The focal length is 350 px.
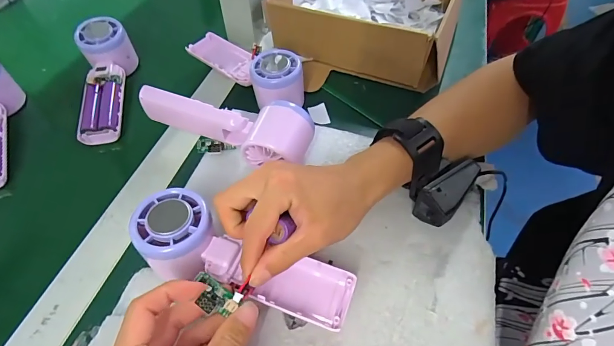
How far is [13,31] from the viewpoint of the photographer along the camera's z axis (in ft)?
1.847

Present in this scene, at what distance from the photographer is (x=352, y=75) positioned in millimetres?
449

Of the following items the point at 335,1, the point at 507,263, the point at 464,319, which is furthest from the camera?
the point at 335,1

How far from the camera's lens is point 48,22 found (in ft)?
1.869

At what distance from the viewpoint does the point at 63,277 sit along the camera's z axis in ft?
0.955

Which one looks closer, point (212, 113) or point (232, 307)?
point (232, 307)

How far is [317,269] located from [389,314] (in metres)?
0.064

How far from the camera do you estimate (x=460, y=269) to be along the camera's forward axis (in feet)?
0.945

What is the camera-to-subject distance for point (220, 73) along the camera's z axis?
42.9 cm

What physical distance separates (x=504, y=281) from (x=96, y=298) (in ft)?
1.198

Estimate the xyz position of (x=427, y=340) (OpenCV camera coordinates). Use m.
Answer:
(0.088, 0.121, 0.257)

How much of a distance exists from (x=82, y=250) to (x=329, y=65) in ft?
1.105

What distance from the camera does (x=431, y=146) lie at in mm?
301

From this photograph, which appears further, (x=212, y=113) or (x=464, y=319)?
(x=212, y=113)

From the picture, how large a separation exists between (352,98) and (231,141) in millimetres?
160

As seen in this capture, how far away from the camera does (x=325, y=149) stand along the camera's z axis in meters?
0.362

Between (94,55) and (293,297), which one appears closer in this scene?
(293,297)

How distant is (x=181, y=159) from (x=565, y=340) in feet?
1.147

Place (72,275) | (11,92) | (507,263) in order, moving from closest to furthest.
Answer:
(72,275)
(507,263)
(11,92)

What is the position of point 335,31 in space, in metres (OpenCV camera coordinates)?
(0.033, -0.164, 0.410)

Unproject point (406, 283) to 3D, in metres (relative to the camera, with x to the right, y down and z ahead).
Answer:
(0.079, 0.088, 0.282)

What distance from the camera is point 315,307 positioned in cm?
25.6

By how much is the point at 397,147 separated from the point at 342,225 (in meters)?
0.086
